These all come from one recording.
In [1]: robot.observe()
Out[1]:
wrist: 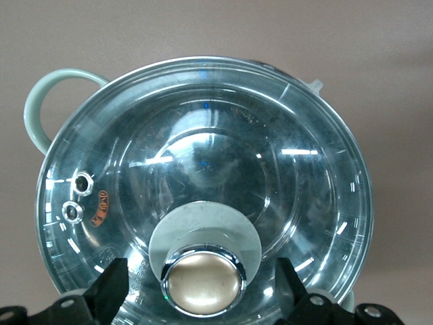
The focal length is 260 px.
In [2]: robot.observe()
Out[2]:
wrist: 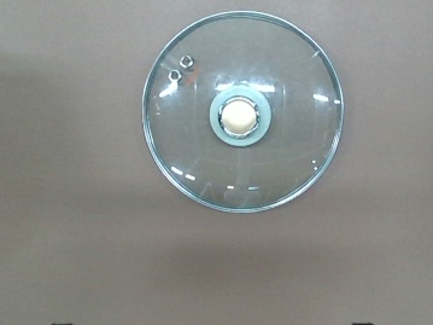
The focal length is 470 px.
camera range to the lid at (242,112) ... 50.5 centimeters
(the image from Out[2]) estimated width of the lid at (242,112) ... 23.9 centimeters
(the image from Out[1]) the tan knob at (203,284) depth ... 13.3 centimeters
